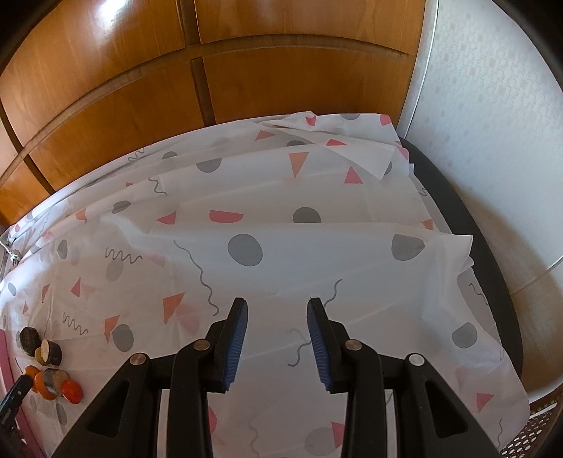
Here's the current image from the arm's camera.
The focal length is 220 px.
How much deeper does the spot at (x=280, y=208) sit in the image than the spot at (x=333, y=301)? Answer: 5.9 cm
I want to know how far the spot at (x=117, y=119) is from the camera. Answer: 23.2 cm
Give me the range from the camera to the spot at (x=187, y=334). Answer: 17.4 cm
